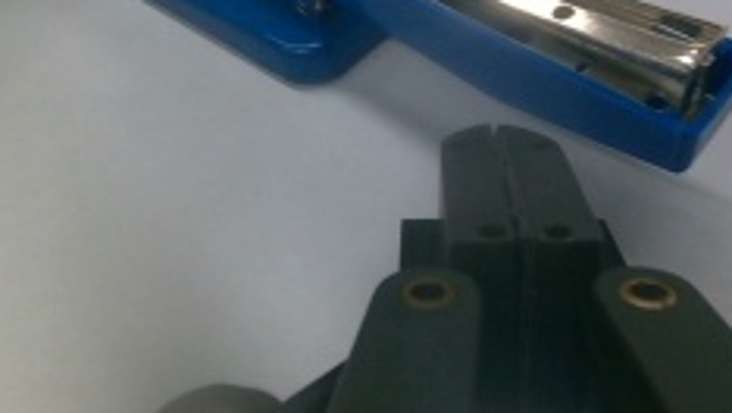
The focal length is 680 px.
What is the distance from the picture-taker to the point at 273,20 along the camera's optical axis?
0.16 m

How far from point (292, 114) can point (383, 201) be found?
3.3 cm

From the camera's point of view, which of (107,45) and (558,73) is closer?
(558,73)

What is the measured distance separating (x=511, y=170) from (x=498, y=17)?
42 mm

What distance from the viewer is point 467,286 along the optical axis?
0.229 ft

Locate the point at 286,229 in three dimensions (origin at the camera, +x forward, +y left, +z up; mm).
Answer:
(143, 16, -4)

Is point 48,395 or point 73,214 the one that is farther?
point 73,214

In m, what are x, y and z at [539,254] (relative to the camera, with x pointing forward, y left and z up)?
(0.075, -0.020, -0.005)

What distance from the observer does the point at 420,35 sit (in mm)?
136

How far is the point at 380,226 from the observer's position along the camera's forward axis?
0.14m

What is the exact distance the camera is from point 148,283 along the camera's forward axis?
140 mm

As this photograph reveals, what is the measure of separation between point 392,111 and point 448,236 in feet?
0.27

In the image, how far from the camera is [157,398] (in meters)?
0.13

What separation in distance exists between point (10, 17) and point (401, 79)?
11.2 cm

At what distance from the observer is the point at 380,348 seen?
0.06 m

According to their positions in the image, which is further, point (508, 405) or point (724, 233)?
point (724, 233)

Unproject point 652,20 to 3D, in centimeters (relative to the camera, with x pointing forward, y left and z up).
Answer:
(10.9, -4.9, 3.1)

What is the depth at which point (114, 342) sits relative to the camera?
13.4 cm

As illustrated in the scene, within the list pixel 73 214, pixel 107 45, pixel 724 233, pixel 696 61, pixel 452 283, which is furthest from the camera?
pixel 107 45

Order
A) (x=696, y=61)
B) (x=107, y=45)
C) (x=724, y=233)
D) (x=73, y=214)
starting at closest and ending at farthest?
(x=696, y=61)
(x=724, y=233)
(x=73, y=214)
(x=107, y=45)

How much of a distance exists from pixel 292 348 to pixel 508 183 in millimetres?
59

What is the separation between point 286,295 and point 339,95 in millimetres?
51

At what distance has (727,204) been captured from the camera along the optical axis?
131 mm
